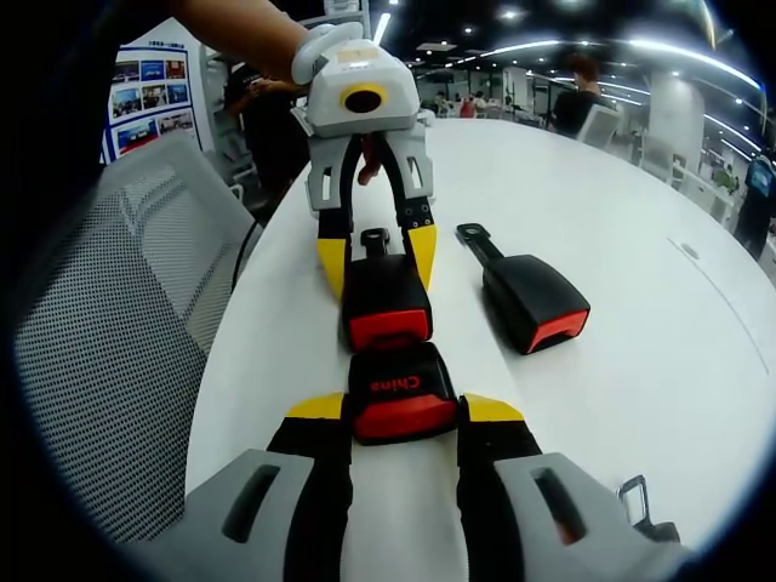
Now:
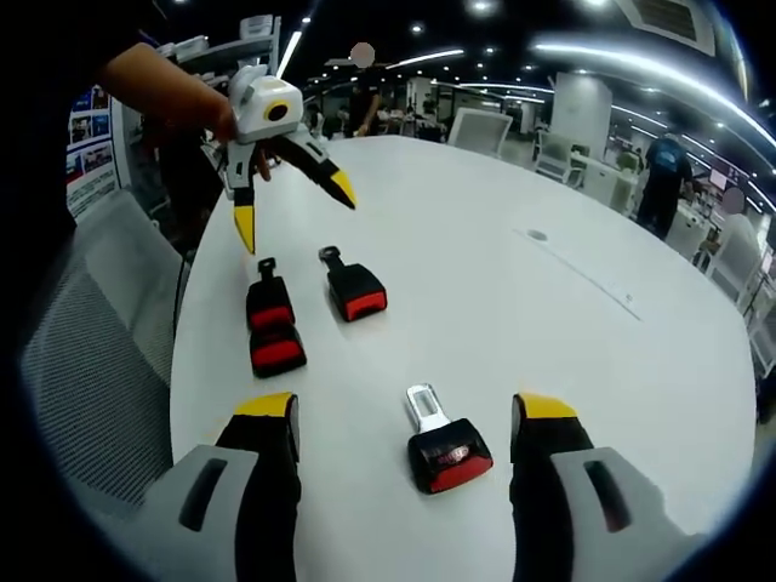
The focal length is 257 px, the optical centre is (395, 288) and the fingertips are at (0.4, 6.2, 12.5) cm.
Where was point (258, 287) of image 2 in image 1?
[360, 266]
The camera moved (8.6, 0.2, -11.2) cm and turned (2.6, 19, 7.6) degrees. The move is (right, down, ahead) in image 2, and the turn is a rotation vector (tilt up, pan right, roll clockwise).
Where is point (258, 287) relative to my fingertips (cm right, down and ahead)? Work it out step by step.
Match in image 1: (360, 266)
Lens distortion: too large to triangulate
Estimated depth ≈ 27.5 cm
Right of the camera ≈ -16.2 cm
Down from the camera ≈ 0.0 cm
Offset = (right, down, depth) - fingertips = (-16.2, 0.0, 27.5) - (0.4, 6.2, 12.5) = (-16.6, -6.2, 15.0) cm
Between the fingers? no
